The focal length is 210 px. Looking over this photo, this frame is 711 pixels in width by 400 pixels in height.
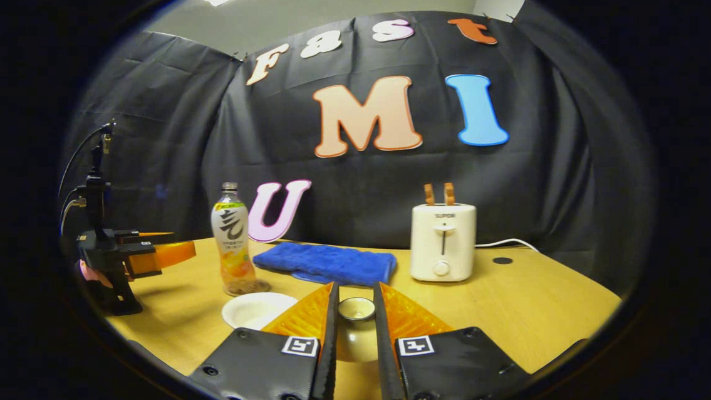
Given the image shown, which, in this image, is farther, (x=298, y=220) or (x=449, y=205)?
(x=298, y=220)

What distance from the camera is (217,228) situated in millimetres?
265

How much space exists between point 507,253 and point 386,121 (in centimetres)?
65.1

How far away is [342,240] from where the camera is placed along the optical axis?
0.783 metres

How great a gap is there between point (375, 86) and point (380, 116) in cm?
15.1

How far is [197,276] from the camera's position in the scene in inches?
13.24

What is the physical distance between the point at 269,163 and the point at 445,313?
947mm

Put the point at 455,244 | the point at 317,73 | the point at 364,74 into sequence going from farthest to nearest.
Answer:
the point at 317,73 → the point at 364,74 → the point at 455,244

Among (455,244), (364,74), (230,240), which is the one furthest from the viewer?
(364,74)

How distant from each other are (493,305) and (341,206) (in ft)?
2.066

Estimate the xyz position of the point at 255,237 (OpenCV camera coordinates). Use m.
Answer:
(-0.429, 0.186, 0.776)

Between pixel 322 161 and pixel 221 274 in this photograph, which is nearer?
pixel 221 274

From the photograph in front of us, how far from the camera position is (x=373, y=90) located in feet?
2.142

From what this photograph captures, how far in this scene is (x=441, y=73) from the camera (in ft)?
1.839

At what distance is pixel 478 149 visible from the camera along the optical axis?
555 mm

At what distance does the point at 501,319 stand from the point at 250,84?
153.6 centimetres

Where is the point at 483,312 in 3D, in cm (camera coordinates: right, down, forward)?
(19.9, 20.2, 22.1)

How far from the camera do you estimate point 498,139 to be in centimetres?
51.7

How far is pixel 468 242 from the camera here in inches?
13.75

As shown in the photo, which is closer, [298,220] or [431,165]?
[431,165]

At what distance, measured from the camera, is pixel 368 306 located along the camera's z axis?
0.387 ft

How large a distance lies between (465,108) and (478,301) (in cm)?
65.2

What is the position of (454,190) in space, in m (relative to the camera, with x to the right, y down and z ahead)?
(0.326, -0.033, 0.604)
